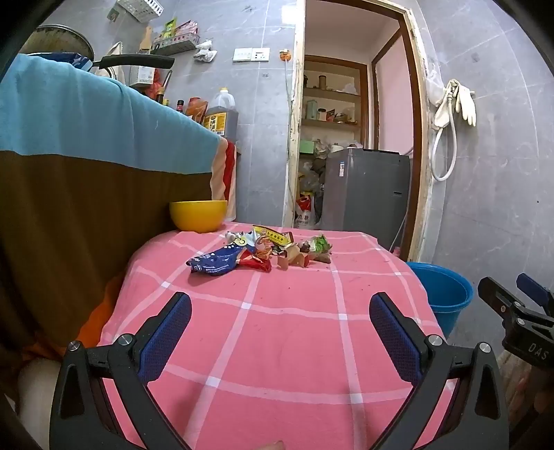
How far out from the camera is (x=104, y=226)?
0.669 ft

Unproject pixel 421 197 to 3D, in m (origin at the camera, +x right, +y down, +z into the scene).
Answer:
(0.749, -0.188, 0.922)

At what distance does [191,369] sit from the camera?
130 mm

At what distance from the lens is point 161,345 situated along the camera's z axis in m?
0.072

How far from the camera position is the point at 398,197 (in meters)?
1.270

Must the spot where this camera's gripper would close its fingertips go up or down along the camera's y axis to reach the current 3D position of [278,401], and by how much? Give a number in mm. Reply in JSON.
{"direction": "down", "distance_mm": 81}

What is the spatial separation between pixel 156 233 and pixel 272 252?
0.243 m

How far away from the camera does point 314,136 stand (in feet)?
6.739

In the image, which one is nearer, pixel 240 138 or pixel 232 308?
pixel 232 308

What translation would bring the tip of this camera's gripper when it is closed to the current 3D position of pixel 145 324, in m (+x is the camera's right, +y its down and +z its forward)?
(-0.060, 0.006, -0.055)

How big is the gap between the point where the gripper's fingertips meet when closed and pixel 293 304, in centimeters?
10.3

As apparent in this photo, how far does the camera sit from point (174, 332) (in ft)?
0.284

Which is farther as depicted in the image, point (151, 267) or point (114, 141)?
point (151, 267)

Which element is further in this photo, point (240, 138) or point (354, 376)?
point (240, 138)

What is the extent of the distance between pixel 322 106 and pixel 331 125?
9.56 inches

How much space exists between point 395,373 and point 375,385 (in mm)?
24

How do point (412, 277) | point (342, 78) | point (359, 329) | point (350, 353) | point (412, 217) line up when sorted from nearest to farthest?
point (350, 353), point (359, 329), point (412, 277), point (412, 217), point (342, 78)

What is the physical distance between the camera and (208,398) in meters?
0.107

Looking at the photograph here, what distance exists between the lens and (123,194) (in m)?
0.233

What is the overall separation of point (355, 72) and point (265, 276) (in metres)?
2.577

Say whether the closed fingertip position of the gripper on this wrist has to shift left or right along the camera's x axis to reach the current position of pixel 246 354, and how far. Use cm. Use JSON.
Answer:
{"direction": "left", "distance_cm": 2.7}

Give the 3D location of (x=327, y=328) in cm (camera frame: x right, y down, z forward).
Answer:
(4.8, 9.3, 19.0)

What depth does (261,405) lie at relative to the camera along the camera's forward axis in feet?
0.356

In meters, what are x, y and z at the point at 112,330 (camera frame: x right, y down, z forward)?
(-0.170, 0.099, 0.150)

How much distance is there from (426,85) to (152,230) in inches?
51.89

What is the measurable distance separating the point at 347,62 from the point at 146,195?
2.508 meters

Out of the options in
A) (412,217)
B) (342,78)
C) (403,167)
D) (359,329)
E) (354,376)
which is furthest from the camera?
(342,78)
